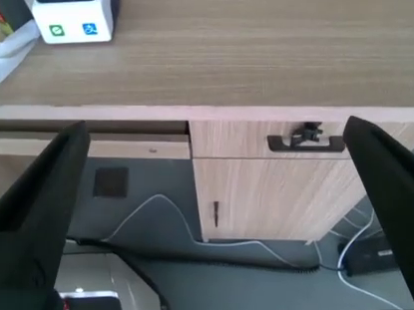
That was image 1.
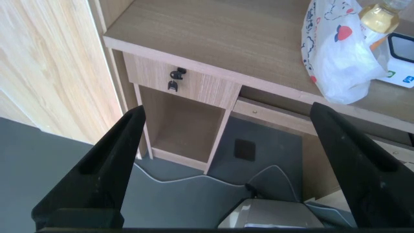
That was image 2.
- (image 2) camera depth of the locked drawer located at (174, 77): 45.1 cm
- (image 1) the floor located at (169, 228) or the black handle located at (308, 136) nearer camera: The black handle
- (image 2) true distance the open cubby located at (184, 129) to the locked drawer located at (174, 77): 45.6 cm
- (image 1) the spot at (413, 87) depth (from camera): 39.6 cm
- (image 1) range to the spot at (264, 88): 38.5 cm
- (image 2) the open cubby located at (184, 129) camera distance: 88.7 cm
